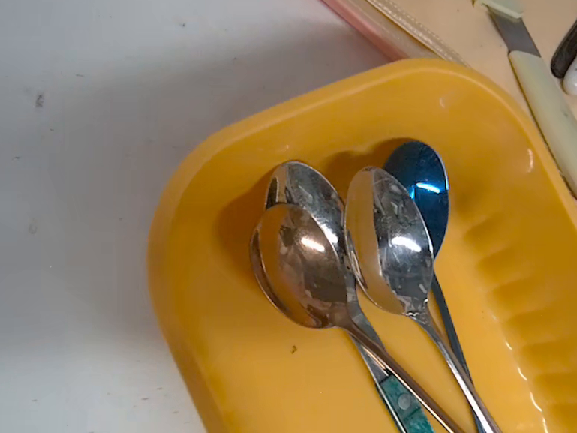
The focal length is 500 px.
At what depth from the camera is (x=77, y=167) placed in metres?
0.23

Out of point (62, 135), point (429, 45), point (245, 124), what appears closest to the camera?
point (245, 124)

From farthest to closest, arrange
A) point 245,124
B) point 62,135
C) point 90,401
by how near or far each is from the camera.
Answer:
point 62,135 → point 90,401 → point 245,124

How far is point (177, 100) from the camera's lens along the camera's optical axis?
0.24 m

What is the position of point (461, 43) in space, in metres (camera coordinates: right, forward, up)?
(0.096, 0.282, 0.088)

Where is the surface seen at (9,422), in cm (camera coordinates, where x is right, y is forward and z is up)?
(-10.6, 19.3, -7.4)

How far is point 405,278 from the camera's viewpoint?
210 mm

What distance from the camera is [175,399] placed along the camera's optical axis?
20.8cm

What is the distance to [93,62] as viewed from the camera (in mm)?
240

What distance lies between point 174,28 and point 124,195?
8.1 centimetres

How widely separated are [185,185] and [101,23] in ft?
0.39

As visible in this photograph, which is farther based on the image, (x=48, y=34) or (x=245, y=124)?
(x=48, y=34)

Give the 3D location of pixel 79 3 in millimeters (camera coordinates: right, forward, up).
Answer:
(-93, 246, 88)

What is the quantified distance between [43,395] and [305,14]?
0.21 m

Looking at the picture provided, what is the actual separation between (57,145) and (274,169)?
3.70 inches

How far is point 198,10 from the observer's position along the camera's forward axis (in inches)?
10.20

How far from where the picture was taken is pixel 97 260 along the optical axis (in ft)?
0.71

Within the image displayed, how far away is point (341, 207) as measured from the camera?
216mm

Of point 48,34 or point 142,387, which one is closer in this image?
point 142,387

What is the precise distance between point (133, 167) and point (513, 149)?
0.17 m

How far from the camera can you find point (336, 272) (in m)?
0.20

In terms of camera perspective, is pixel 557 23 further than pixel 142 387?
Yes
